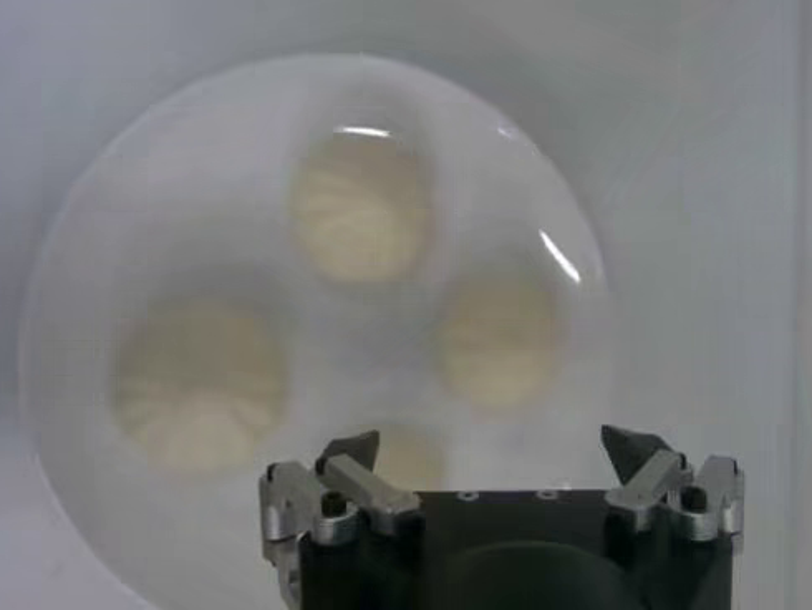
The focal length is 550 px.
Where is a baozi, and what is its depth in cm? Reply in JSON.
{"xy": [360, 203], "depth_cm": 30.6}
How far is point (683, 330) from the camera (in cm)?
40.1
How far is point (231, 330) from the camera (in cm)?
28.2
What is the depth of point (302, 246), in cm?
29.5
